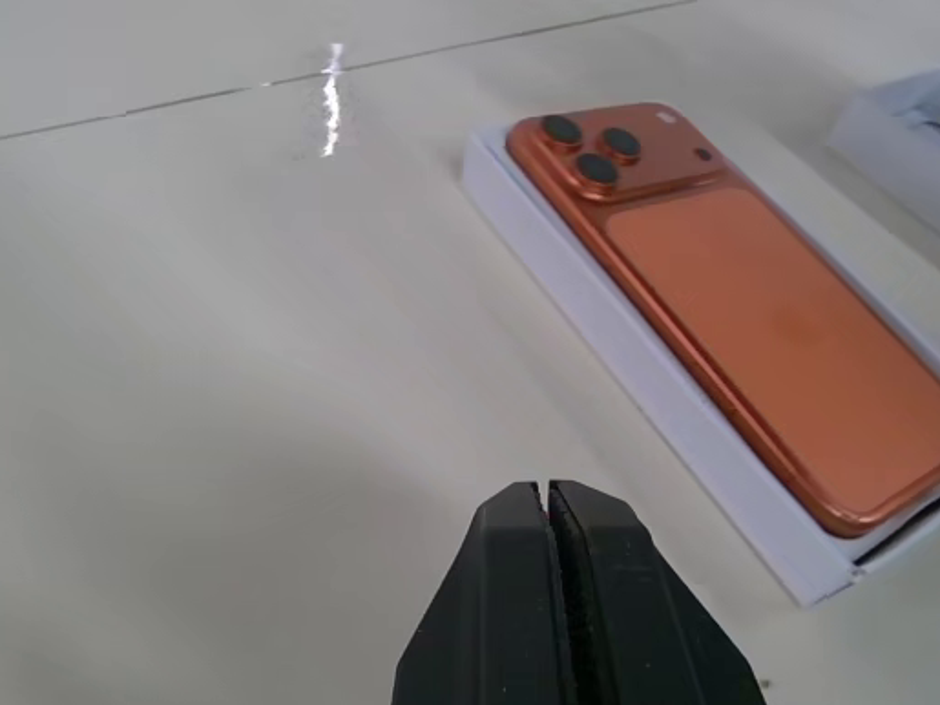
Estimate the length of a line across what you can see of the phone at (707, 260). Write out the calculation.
True size ≈ 15.3 cm
Edges: (575, 114), (921, 497)
Size in the image = sqrt((921 - 575)^2 + (497 - 114)^2) = 516 px
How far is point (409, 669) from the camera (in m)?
0.065
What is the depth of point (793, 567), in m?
0.178
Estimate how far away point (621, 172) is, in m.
0.218
